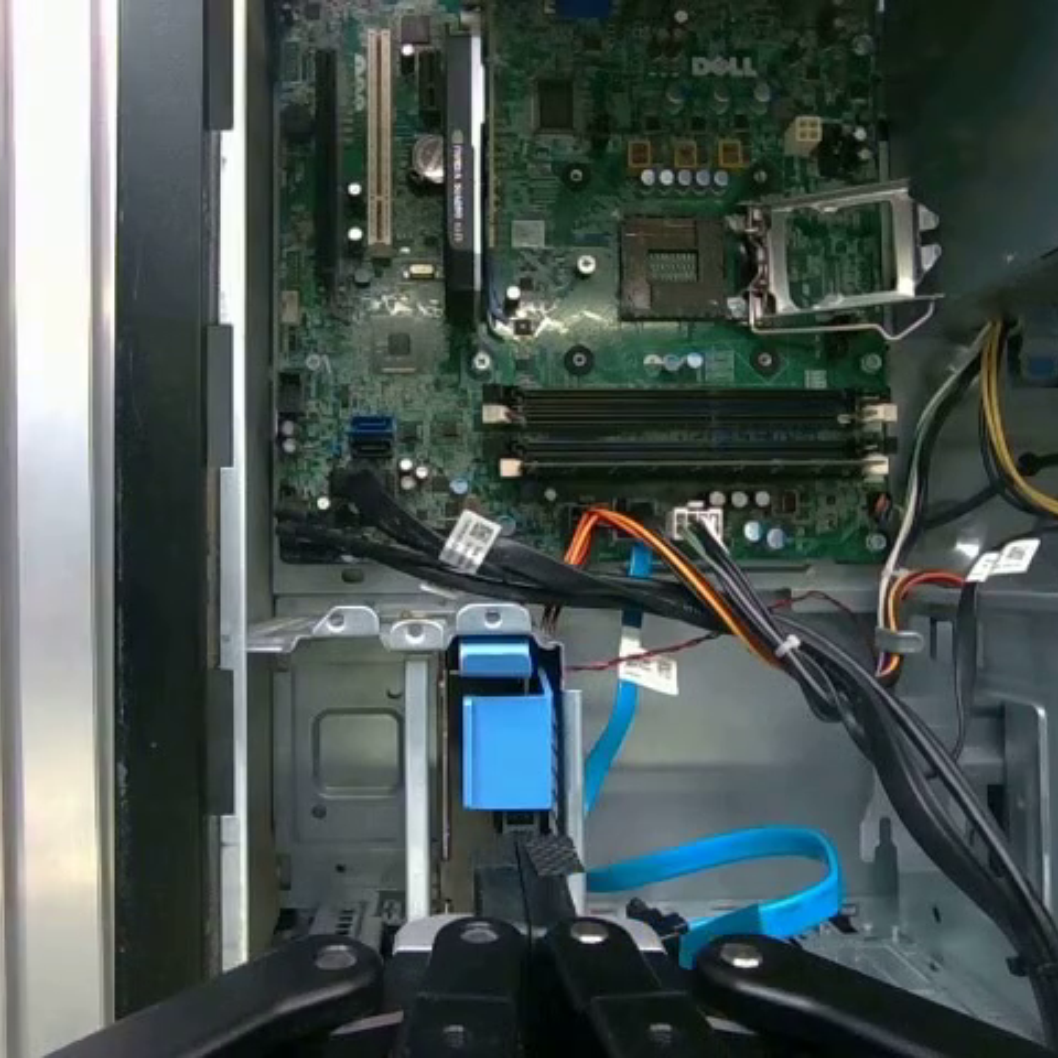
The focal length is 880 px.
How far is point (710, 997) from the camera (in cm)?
10.8
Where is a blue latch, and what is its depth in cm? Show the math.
Location: (508, 728)
Edge pixels: (506, 638), (506, 810)
Apparent size = 810 − 638 = 172 px
Physical size ≈ 4.0 cm
Distance from the camera = focal length × physical size / apparent size = 880 × 4.0 / 172 = 20.5 cm
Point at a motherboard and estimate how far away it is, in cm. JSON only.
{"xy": [519, 252], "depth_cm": 34.9}
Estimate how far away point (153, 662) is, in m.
0.18
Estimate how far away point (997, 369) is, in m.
0.33
